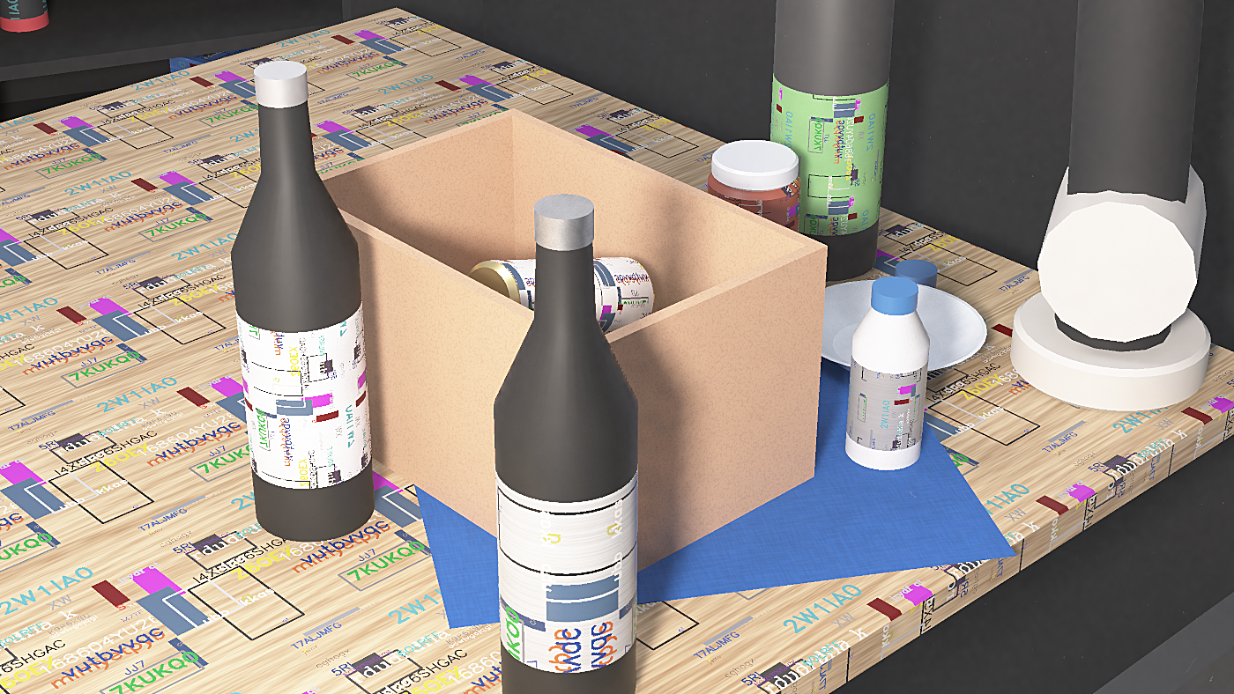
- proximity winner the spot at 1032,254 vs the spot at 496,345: spot at 496,345
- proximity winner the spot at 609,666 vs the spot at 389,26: spot at 609,666
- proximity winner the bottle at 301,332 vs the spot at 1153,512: bottle at 301,332
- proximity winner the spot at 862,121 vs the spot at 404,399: spot at 404,399
